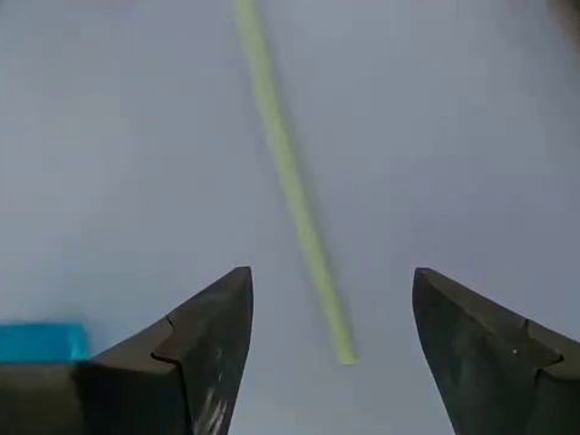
Query: Looking at this photo, is pixel (249, 308) or pixel (360, 167) farther from where the picture was taken?
Result: pixel (360, 167)
Query: Give the 3D distance separating pixel (348, 196) and pixel (249, 308). I need it in m. Leave out the unit.
Result: 0.098
Query: Which is closer: pixel (429, 328), pixel (493, 83)?
Result: pixel (429, 328)
